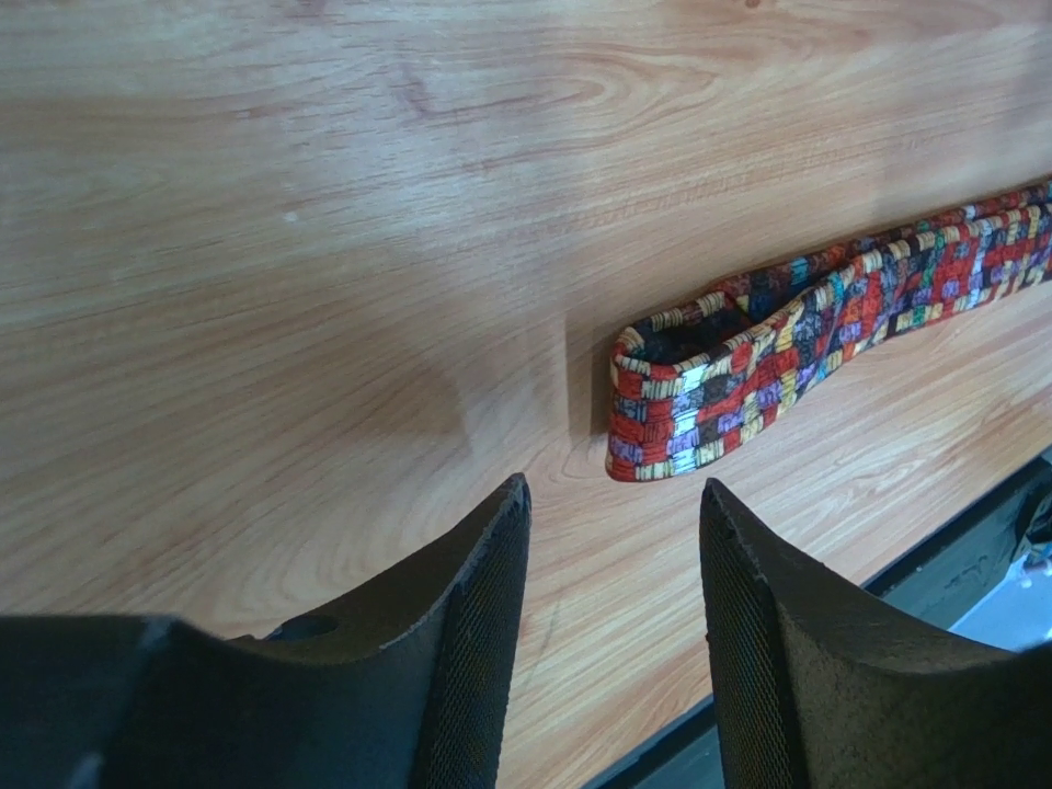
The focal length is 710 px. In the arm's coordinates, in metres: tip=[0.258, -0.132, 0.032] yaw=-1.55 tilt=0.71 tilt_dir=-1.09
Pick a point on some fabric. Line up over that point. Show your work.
Fabric: at (721, 359)
Where the gripper would land: (541, 429)
Offset right in the picture ≈ 0.037 m
Offset up in the picture ≈ 0.016 m
Picture right, in the arm's axes = (cos(yaw), sin(yaw)) = (cos(-1.55), sin(-1.55)) = (0.021, -1.000)
Picture up, in the arm's axes = (-sin(yaw), cos(yaw)) = (1.000, 0.021)
Move = offset right × picture right + offset up × picture up = 0.037 × (0.021, -1.000) + 0.016 × (1.000, 0.021) = (0.017, -0.037) m
New position = tip + move = (0.258, -0.132) + (0.017, -0.037) = (0.275, -0.169) m
Distance to move = √(0.017² + (-0.037)²) = 0.041 m
Lined up to begin with (within 0.02 m)? 0.041 ≥ 0.02, so no
